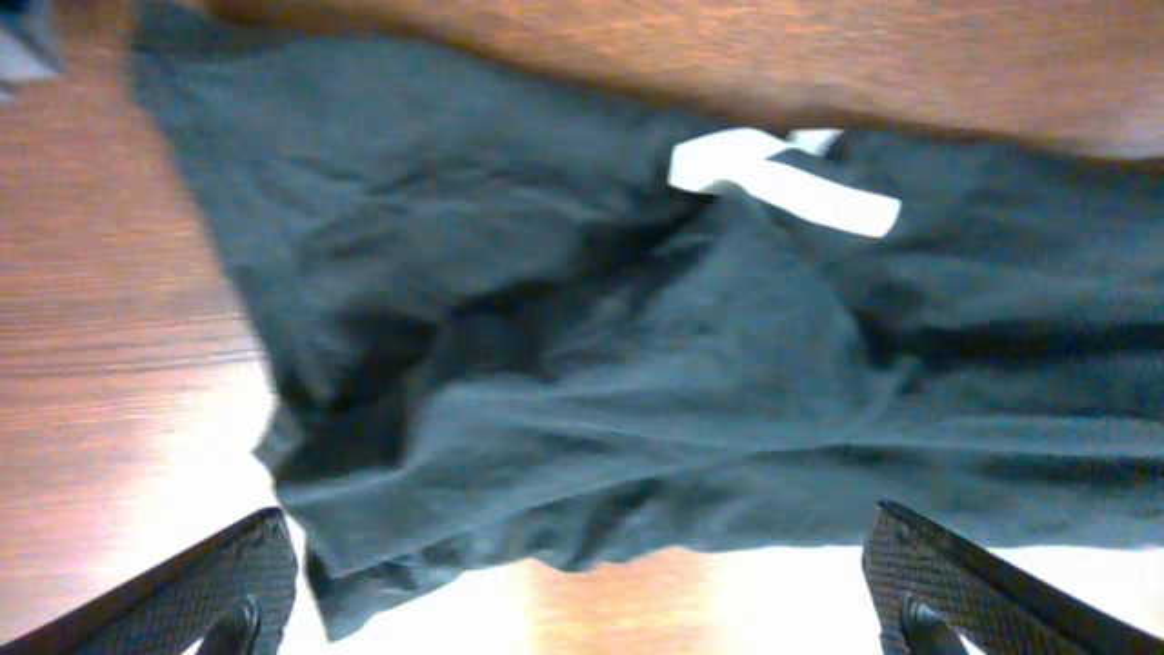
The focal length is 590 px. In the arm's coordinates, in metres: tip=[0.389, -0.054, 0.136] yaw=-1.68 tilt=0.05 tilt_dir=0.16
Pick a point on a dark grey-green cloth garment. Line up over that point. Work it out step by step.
Dark grey-green cloth garment: pixel (544, 364)
Going straight down, the gripper lands at: (586, 304)
Gap right in the image ≈ -0.012 m
Gap up in the image ≈ -0.016 m
Image right, in the arm's axes = (cos(yaw), sin(yaw)) = (cos(-1.68), sin(-1.68)) = (-0.109, -0.994)
Image up, in the arm's axes = (-sin(yaw), cos(yaw)) = (0.994, -0.109)
Move = gap right × image right + gap up × image up = -0.012 × (-0.109, -0.994) + (-0.016) × (0.994, -0.109) = (-0.015, 0.014) m
New position = tip + move = (0.389, -0.054) + (-0.015, 0.014) = (0.374, -0.040) m
Distance to move = √((-0.015)² + 0.014²) = 0.021 m
Lined up before moving (within 0.02 m)? 0.021 ≥ 0.02, so no
